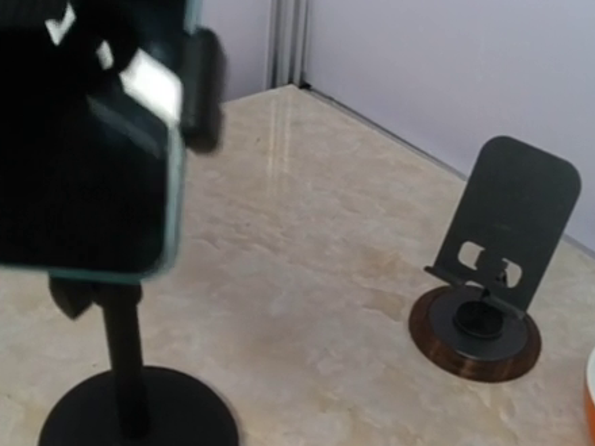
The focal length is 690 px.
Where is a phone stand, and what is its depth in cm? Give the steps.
Pixel: (473, 327)
Endpoints: (460, 376), (538, 150)
Size in the image = √((538 − 460)² + (376 − 150)²) = 239 px
True size ≈ 15.2 cm
Depth = focal length × true size / size in the image = 690 × 15.2 / 239 = 43.9 cm
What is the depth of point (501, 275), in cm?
42.3
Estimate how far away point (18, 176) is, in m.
0.212
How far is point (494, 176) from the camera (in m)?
0.409
